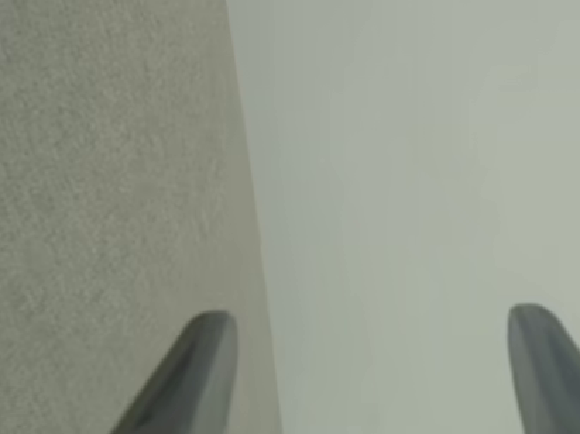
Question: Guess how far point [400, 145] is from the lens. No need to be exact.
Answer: 65 centimetres.

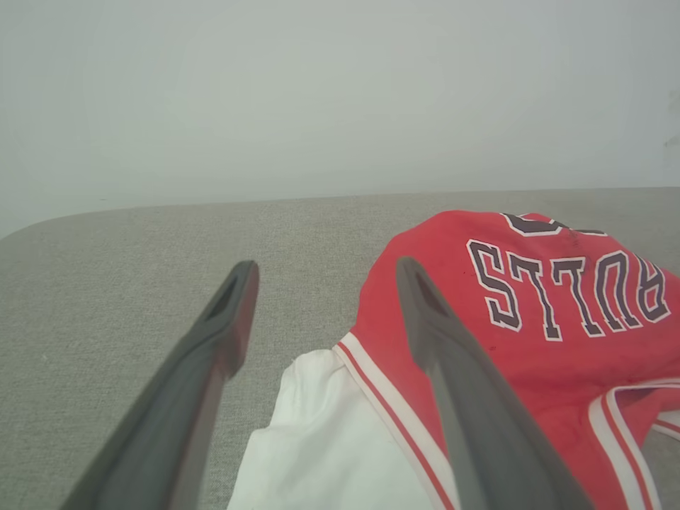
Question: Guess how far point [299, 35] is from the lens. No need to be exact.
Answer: 52 centimetres.

